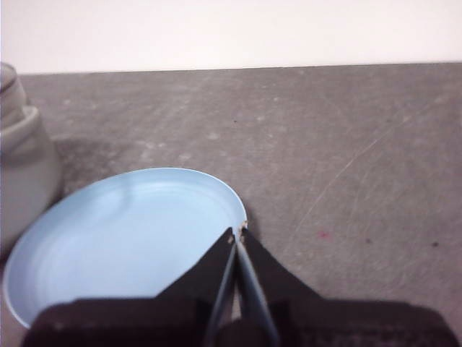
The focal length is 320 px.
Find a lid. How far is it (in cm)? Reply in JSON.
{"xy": [9, 72], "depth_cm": 32.1}
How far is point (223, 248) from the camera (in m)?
0.11
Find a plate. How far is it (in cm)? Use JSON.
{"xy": [127, 234], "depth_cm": 31.6}
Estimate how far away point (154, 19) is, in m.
0.73
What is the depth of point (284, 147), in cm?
43.1
